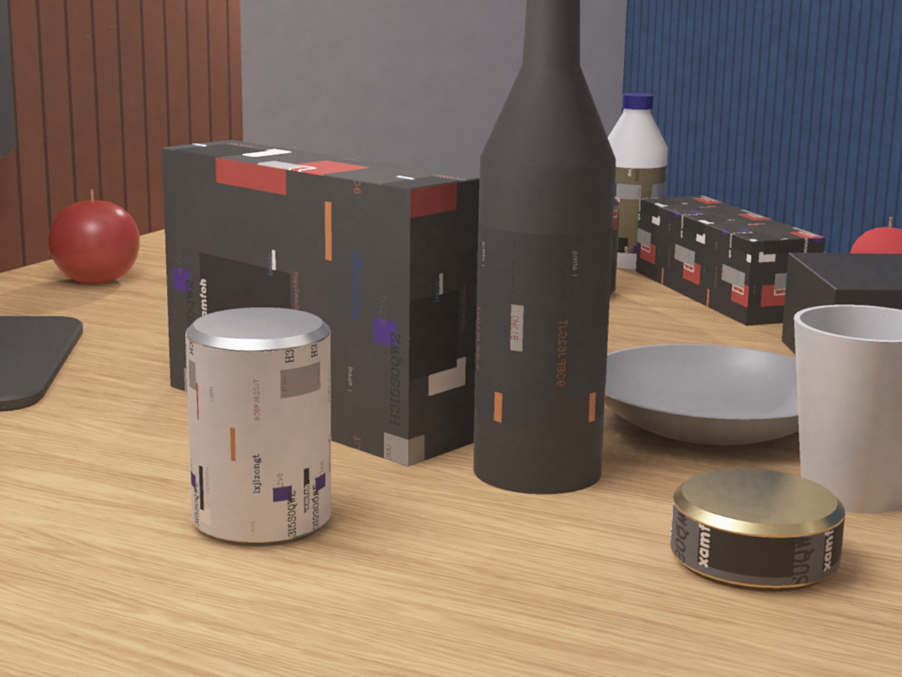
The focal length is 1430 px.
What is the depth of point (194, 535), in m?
0.749
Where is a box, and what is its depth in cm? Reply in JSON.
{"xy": [720, 255], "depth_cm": 122.1}
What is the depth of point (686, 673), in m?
0.614
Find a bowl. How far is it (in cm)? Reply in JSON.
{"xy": [704, 392], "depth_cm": 98.5}
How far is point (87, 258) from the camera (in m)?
1.260
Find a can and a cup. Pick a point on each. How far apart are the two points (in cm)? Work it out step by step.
Can: at (259, 425), depth ≈ 71.5 cm
Cup: at (852, 403), depth ≈ 77.2 cm
Offset across the image ≈ 31.2 cm
Depth offset = 77.2 - 71.5 = 5.7 cm
Straight-line distance = √(offset across the image² + depth offset²) = √(31.2² + 5.7²) = 31.7 cm
